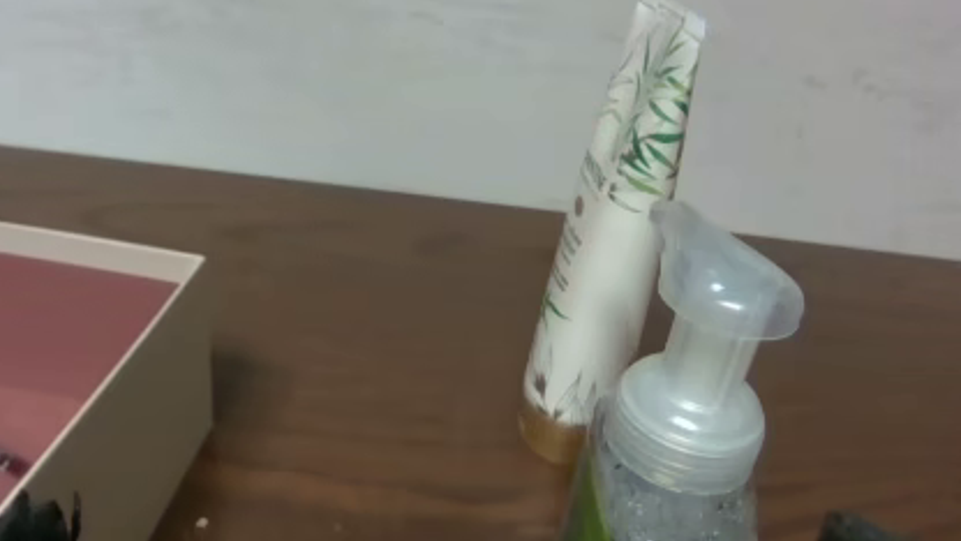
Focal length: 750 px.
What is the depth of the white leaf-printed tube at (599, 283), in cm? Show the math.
Actual size ≈ 20.5 cm
Endpoints: (553, 461), (674, 3)
Apparent size = √((674 - 553)² + (461 - 3)²) = 474 px
Depth = focal length · actual size / apparent size = 750 · 20.5 / 474 = 32.4 cm
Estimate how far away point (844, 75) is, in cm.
54.7
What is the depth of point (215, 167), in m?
0.60
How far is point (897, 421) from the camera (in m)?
0.42
